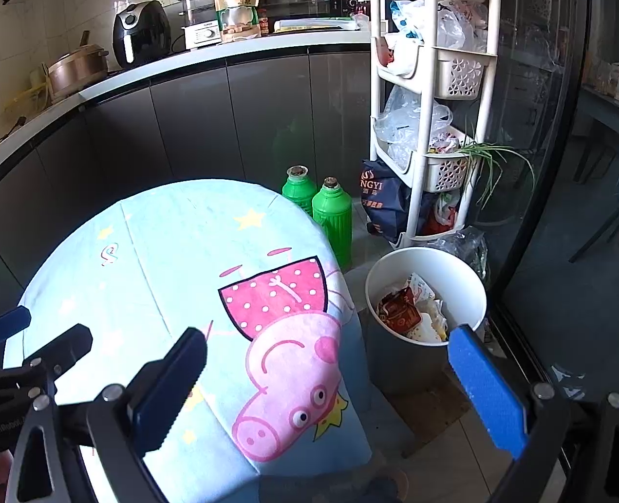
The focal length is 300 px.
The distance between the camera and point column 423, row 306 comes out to 50.6 cm.
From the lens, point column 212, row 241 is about 41.4 cm away.
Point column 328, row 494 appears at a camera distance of 51.9 cm.
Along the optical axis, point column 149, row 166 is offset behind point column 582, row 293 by 52.1 cm.
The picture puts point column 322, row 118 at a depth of 111.2 cm.
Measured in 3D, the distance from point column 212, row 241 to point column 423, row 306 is 37.4 cm.
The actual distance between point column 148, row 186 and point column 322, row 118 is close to 78.5 cm.
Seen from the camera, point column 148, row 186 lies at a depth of 113.0 cm.
